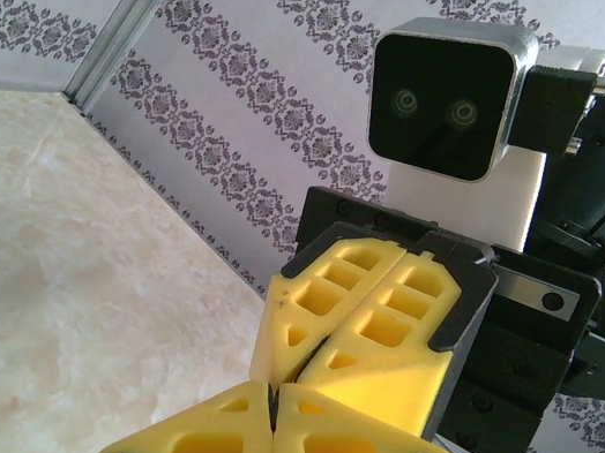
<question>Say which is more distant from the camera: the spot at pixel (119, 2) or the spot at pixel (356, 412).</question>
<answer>I think the spot at pixel (119, 2).</answer>
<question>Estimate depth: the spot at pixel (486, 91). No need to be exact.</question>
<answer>It's roughly 5 in from the lens.</answer>
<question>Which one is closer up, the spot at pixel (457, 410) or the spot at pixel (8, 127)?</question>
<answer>The spot at pixel (457, 410) is nearer.</answer>
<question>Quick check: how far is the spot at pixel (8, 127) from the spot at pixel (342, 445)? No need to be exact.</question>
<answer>Roughly 23 in in a straight line.</answer>
